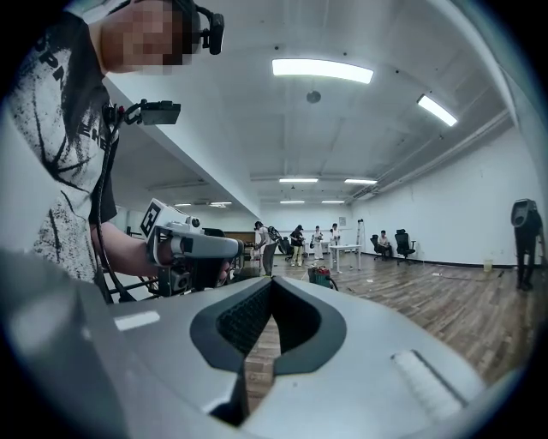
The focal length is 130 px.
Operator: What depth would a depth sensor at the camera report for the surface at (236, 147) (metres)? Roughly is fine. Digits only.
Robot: 3.3
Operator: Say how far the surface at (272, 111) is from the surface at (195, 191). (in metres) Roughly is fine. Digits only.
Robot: 4.9
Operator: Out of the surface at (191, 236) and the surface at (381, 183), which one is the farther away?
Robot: surface at (381, 183)
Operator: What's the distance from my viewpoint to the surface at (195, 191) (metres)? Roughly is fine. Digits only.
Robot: 5.5
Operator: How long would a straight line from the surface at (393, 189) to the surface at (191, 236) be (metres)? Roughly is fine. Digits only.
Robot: 6.1
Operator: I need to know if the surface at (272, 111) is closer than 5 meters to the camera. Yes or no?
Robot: yes
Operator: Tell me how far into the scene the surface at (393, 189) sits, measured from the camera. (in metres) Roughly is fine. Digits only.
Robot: 3.9
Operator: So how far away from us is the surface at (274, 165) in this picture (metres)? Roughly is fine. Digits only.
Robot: 4.4
